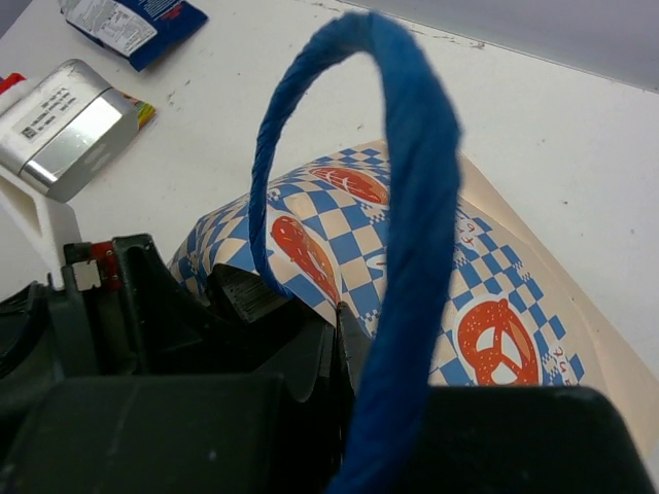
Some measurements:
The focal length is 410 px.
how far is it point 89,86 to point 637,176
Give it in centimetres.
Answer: Estimated: 54.5 cm.
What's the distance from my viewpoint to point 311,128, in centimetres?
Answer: 51.3 cm.
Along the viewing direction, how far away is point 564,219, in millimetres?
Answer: About 455 mm.
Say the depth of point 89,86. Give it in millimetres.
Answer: About 130 mm.
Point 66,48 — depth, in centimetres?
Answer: Roughly 58.1 cm from the viewpoint.
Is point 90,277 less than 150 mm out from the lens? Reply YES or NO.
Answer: YES
